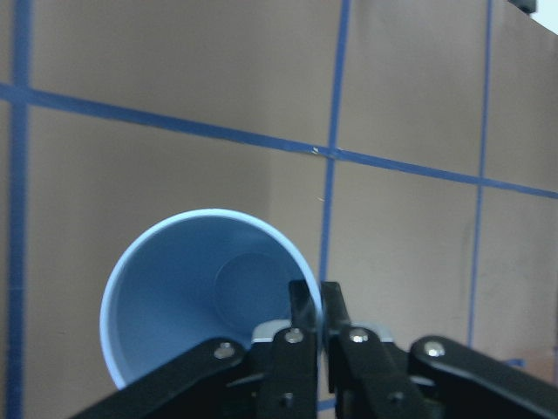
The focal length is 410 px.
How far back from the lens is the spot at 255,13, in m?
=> It's 0.327 meters away.
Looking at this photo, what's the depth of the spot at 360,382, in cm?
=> About 9.1 centimeters.
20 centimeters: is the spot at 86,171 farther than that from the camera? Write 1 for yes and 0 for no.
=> 1
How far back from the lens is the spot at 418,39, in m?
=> Depth: 0.432 meters.
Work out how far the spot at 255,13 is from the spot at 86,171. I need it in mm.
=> About 179 millimeters apart.
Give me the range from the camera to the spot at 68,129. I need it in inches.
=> Depth: 10.2 inches.
